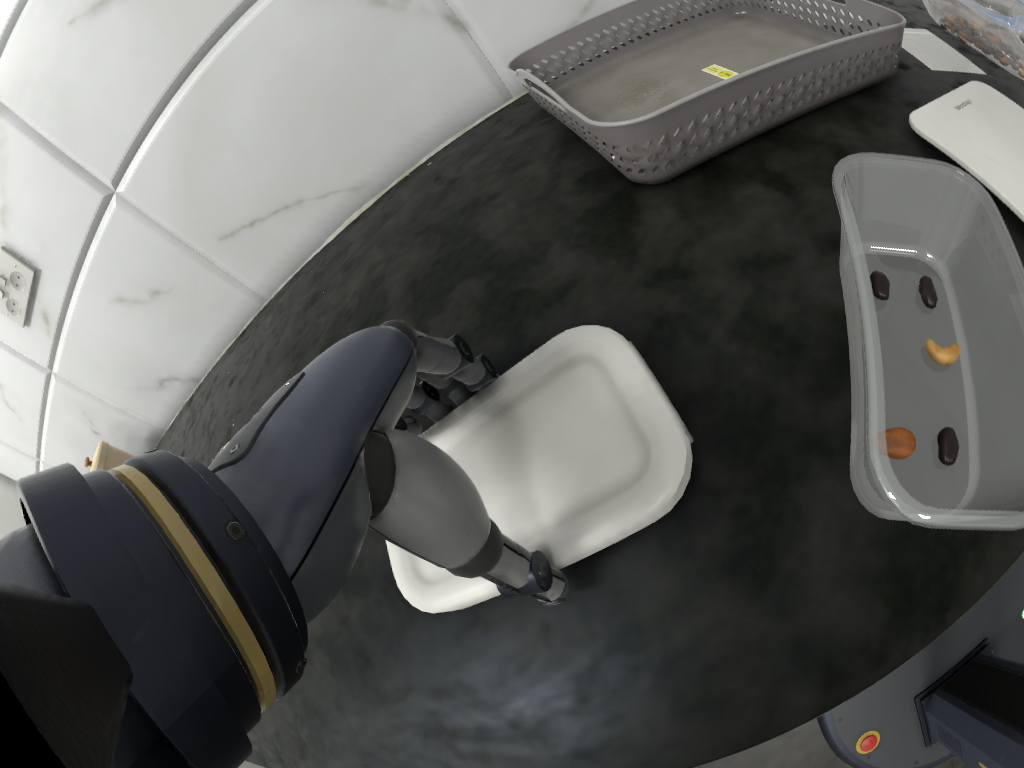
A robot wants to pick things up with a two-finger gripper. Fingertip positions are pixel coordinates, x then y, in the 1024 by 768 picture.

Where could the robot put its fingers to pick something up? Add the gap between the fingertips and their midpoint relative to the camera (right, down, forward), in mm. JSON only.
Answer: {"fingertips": [[900, 299], [945, 296]], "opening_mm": 32, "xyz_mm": [210, -44, 127]}

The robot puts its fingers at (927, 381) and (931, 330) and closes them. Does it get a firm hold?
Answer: Yes

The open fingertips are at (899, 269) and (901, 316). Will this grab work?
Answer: No

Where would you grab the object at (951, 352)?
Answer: [[934, 328], [934, 389]]

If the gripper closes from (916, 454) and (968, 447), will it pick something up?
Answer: Yes

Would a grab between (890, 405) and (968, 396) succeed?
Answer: No

